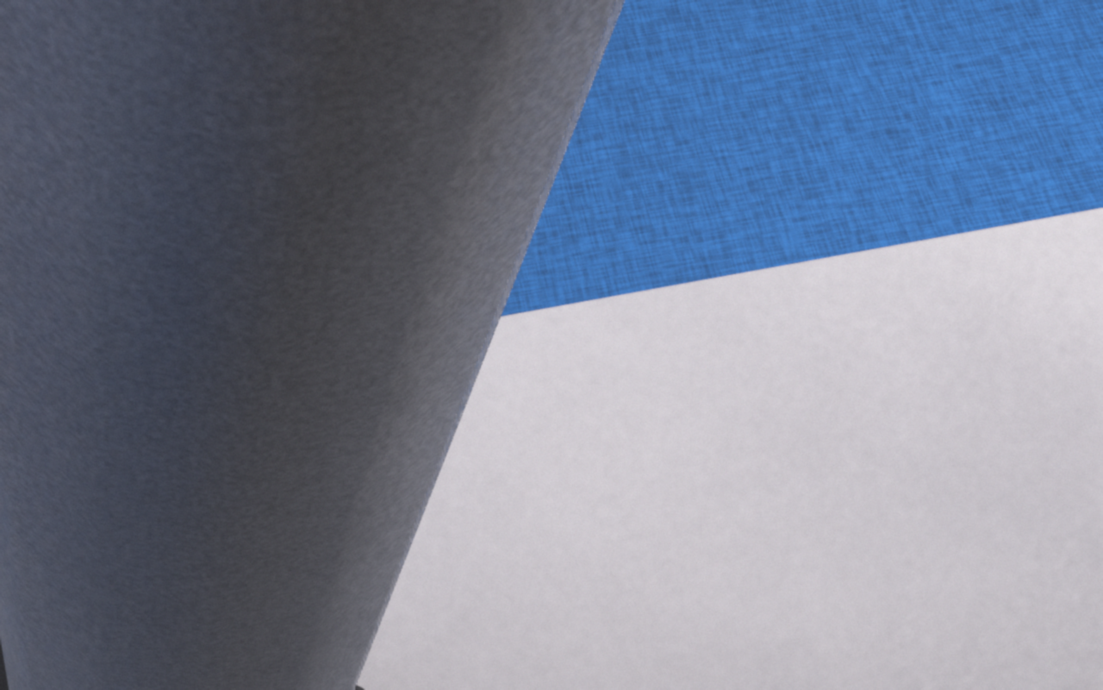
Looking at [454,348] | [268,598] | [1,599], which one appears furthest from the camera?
[1,599]

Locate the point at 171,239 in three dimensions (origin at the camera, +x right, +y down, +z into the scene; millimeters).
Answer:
(-34, -9, 131)

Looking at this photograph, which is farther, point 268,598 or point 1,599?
point 1,599

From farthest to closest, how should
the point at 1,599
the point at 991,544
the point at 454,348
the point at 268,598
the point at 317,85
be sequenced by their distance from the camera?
the point at 991,544
the point at 1,599
the point at 268,598
the point at 454,348
the point at 317,85

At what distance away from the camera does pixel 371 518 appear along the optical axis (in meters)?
0.194

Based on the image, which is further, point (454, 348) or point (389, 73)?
point (454, 348)

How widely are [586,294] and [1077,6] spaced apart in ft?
2.548

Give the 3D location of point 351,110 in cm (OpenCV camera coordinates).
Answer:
(-1.6, -1.9, 11.8)

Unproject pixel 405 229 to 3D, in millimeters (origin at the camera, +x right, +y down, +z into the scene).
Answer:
(-13, -10, 135)

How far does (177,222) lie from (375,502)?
0.068m

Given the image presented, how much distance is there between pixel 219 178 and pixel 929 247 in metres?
0.518

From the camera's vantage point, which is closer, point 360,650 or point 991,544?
point 360,650

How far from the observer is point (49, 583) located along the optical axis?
20.7 cm

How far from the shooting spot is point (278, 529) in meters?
0.182

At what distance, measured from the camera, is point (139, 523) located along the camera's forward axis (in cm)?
17.9

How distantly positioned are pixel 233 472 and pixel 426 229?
0.046 m

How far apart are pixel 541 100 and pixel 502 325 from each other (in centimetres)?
45.8

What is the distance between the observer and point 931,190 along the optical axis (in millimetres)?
1767

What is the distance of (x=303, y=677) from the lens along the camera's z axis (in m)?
0.234

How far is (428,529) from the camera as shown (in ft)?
1.788

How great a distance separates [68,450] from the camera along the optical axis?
0.558 feet

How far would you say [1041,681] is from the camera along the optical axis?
515mm

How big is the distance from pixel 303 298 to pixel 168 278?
1.2 centimetres
